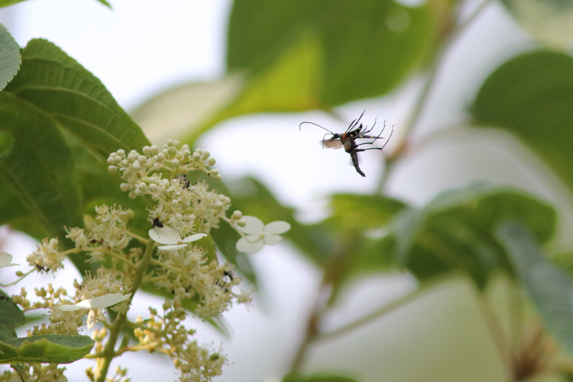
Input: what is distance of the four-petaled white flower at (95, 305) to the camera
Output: ~268 millimeters
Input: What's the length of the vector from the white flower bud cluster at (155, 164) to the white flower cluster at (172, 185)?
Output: ~10 millimeters
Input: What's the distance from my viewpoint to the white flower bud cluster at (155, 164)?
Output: ~285 millimeters
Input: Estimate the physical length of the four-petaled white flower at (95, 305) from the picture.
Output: ~25 millimeters
